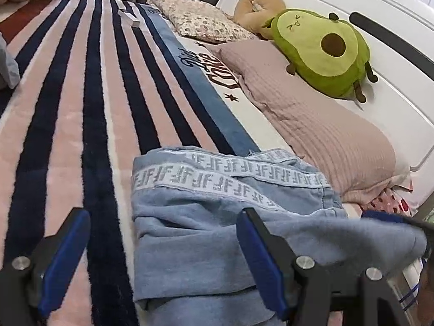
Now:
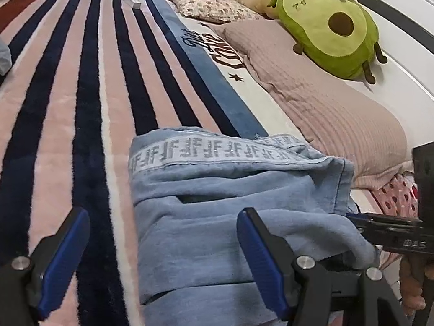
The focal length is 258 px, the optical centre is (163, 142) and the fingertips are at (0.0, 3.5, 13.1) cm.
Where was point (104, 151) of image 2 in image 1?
[111, 165]
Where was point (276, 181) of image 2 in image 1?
[270, 194]
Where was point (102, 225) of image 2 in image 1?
[109, 233]
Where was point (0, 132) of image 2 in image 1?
[12, 144]
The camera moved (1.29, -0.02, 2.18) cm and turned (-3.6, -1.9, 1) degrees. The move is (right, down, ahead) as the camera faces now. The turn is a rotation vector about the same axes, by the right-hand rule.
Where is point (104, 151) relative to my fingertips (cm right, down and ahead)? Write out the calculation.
In image 1: (111, 165)
Lens distortion: small
Without the rotation = (111, 165) rotated by (3.6, 1.9, -1) degrees = (120, 149)
Parallax in x = 120 - 104 = 16 px
Pixels from centre = 120 - 163 = -43 px
Depth = (focal length × move right - pixels from centre × move ahead) / parallax = (258 × 1.29 - (-43) × 2.18) / 16 = (332.82 - (-93.74)) / 16 = 426.56 / 16 = 26.7 cm
Right of the camera = (x - centre x) × depth / focal length = (104 - 163) × 26.7 / 258 = -6.1 cm
Down from the camera = (y - centre y) × depth / focal length = (151 - 142) × 26.7 / 258 = 0.9 cm
From the fingertips = (right, down, depth) - fingertips = (-6.1, 0.9, 26.7) - (0.0, 3.5, 13.1) = (-6.1, -2.6, 13.6) cm
Between the fingers? no
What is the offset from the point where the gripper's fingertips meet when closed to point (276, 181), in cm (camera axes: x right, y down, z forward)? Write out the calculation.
In image 1: (270, 194)
Lens distortion: too large to triangulate
Depth by eye ≈ 17.8 cm
Right of the camera ≈ 8.4 cm
Down from the camera ≈ 2.9 cm
From the fingertips = (right, down, depth) - fingertips = (8.4, 2.9, 17.8) - (0.0, 3.5, 13.1) = (8.4, -0.6, 4.7) cm
Between the fingers? no
